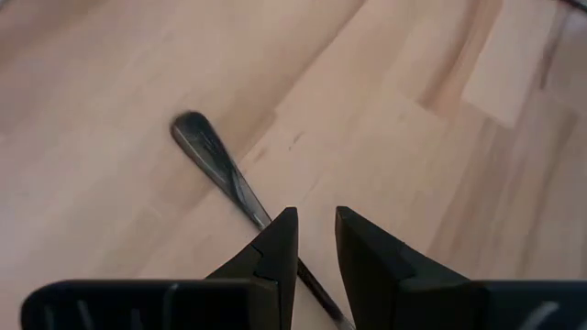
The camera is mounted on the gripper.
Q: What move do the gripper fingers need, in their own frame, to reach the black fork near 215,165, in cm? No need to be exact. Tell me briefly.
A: The black fork near 215,165 is 5 centimetres to the left, 0 centimetres up and 5 centimetres forward.
